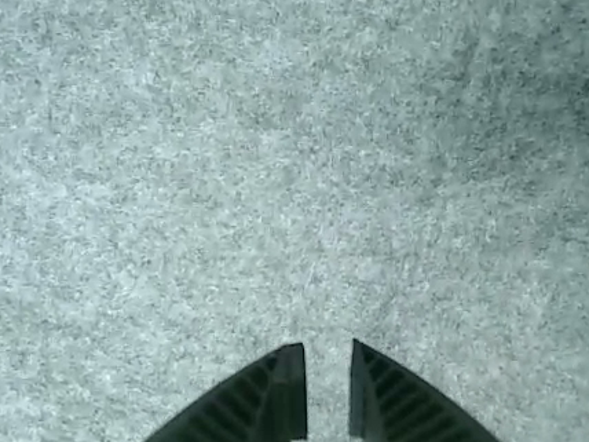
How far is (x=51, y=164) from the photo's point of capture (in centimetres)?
23.9

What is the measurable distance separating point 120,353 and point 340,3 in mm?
155

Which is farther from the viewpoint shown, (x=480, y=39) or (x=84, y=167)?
(x=84, y=167)

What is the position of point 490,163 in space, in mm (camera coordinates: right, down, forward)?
(68, -20, 214)

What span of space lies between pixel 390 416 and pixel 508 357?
13.3cm

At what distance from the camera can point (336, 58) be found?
8.49 inches

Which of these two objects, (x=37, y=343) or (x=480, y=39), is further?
(x=37, y=343)

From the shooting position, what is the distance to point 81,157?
237 mm

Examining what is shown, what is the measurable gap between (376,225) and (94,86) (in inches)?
4.40

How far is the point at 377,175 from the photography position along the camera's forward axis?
220mm

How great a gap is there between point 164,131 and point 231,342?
3.26 inches

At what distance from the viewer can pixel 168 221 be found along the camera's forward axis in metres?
0.236

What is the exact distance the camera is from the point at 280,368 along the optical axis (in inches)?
4.84

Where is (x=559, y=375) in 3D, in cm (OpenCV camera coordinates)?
(9.7, 5.6, 22.0)

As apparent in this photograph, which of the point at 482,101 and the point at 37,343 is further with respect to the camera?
the point at 37,343

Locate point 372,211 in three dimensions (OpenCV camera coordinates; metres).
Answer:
(0.028, -0.003, 0.223)

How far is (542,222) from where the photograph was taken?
21.4 cm

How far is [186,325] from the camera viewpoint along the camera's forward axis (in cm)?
24.3

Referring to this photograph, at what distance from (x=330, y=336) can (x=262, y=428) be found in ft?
0.421

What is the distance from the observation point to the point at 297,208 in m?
0.227

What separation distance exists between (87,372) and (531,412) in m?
0.174
